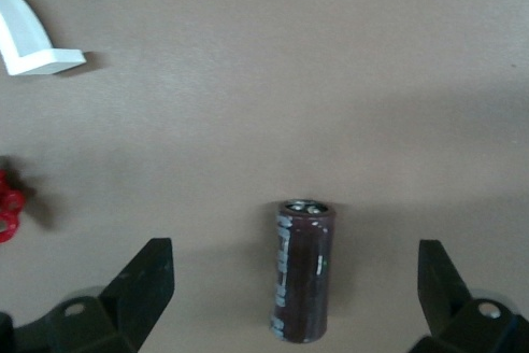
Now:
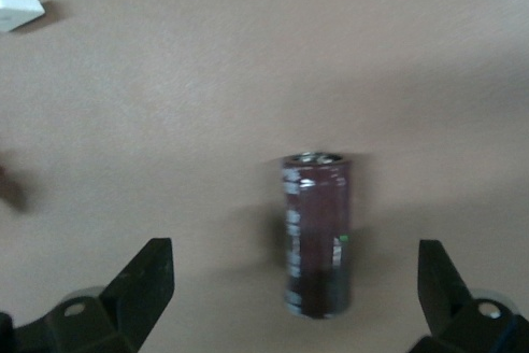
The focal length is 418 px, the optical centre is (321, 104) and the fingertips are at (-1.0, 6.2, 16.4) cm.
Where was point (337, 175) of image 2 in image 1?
[322, 226]
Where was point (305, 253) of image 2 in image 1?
[290, 288]
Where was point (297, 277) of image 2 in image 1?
[282, 306]
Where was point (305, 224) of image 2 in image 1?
[292, 264]
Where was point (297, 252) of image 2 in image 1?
[283, 286]
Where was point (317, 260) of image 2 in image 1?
[300, 295]
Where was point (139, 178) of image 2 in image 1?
[152, 208]
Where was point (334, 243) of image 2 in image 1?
[316, 281]
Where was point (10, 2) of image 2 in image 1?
[60, 56]
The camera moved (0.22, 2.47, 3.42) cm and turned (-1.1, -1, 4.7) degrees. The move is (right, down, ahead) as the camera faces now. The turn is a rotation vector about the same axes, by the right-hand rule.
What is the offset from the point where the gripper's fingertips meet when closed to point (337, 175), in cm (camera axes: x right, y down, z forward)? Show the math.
Match in image 1: (322, 226)
Lens distortion: small
Corrected for the turn = (322, 226) rotated by (1.1, 1, -4.7) degrees = (339, 217)
Shift in y = 217 - 175 = 42 px
Pixels from centre = 217 - 104 = 113 px
Depth = (focal length · move down - pixels from centre · move ahead) / shift = (418 · 2.47 - 113 · 3.42) / 42 = (1032.46 - 386.46) / 42 = 646 / 42 = 15.4 cm
Right of the camera = (x - centre x) · depth / focal length = (337 - 321) · 15.4 / 418 = 0.6 cm
Down from the camera = (y - centre y) · depth / focal length = (175 - 104) · 15.4 / 418 = 2.6 cm
Offset = (right, down, depth) - fingertips = (0.6, 2.6, 15.4) - (-1.0, 6.2, 16.4) = (1.6, -3.6, -1.0) cm
Would closing now pinch that exact spot? no
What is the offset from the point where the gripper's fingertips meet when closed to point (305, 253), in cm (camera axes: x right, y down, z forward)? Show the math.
Match in image 1: (290, 288)
Lens distortion: small
Corrected for the turn = (290, 288) rotated by (1.1, 1, -4.7) degrees = (312, 280)
Shift in y = 280 - 253 = 27 px
Pixels from centre = 280 - 104 = 176 px
Depth = (focal length · move down - pixels from centre · move ahead) / shift = (418 · 2.47 - 176 · 3.42) / 27 = (1032.46 - 601.92) / 27 = 430.54 / 27 = 15.9 cm
Right of the camera = (x - centre x) · depth / focal length = (305 - 321) · 15.9 / 418 = -0.6 cm
Down from the camera = (y - centre y) · depth / focal length = (253 - 104) · 15.9 / 418 = 5.7 cm
Offset = (right, down, depth) - fingertips = (-0.6, 5.7, 15.9) - (-1.0, 6.2, 16.4) = (0.4, -0.5, -0.5) cm
Would closing now pinch that exact spot? yes
